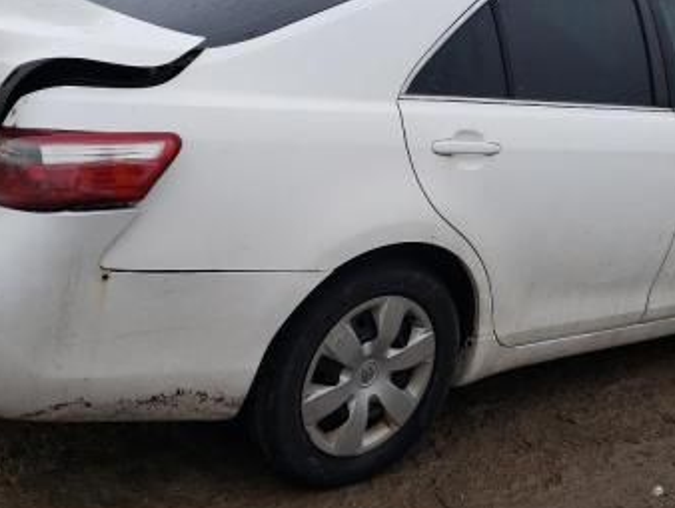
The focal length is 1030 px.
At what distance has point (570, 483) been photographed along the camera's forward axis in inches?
129

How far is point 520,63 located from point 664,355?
181cm

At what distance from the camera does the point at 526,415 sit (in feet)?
12.2

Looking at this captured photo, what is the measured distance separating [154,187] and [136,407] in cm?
57

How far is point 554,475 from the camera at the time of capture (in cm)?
332

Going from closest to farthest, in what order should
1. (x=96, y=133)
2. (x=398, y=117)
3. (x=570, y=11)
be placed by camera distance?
1. (x=96, y=133)
2. (x=398, y=117)
3. (x=570, y=11)

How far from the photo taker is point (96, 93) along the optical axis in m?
2.38

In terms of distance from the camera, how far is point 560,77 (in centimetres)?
326

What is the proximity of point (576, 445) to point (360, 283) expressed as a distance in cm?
122

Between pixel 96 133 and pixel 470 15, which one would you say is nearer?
pixel 96 133

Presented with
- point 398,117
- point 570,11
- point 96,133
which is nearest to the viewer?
point 96,133

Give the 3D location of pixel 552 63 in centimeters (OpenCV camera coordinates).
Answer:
(69, -61, 325)

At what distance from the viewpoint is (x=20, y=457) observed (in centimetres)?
305

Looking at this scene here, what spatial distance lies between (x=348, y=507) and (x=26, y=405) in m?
0.99

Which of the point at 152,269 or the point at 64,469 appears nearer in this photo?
the point at 152,269

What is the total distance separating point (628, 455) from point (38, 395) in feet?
6.61

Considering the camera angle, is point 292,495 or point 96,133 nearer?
point 96,133

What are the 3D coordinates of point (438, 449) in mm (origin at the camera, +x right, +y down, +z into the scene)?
(333, 639, 3405)

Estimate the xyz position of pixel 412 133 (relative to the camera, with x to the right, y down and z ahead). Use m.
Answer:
(0.21, -0.33, 2.82)

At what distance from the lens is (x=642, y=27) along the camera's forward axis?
3.56 meters

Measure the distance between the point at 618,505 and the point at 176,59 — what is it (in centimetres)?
189

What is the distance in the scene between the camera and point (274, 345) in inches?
107

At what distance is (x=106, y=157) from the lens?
7.65 ft
